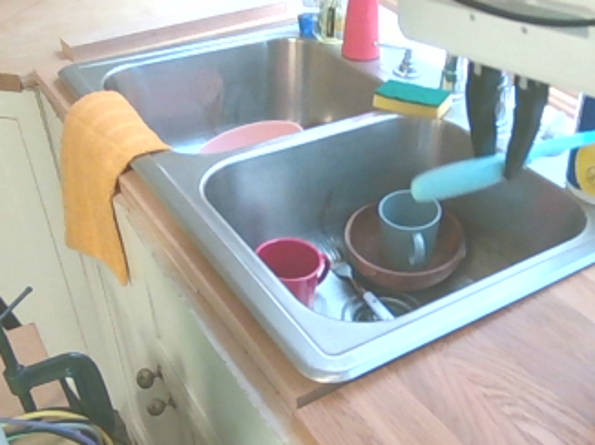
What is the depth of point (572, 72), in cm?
48.9
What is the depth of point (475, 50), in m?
0.540
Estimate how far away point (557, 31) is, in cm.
48.3
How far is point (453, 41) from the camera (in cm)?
55.1
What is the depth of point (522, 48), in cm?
50.9
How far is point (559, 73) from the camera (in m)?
0.498
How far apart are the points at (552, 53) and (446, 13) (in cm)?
9.3
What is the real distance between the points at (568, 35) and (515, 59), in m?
0.047
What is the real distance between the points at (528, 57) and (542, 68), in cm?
1.3
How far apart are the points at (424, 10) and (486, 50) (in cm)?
6.3
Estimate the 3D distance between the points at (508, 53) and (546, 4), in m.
0.047
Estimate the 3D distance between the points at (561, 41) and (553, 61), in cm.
1.5
